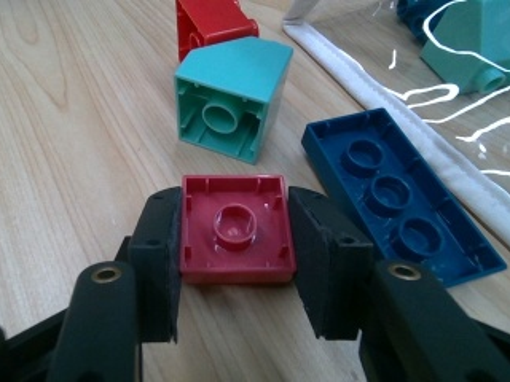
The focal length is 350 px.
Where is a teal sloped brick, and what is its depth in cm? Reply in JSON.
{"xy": [235, 96], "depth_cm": 11.3}
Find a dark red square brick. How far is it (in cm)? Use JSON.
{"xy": [235, 231], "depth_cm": 8.8}
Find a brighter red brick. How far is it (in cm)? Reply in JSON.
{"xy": [212, 24], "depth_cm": 12.3}
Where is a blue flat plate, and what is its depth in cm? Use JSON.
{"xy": [399, 204], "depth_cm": 10.9}
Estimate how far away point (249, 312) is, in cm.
10.1
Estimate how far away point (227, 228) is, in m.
0.088
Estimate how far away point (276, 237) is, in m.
0.087
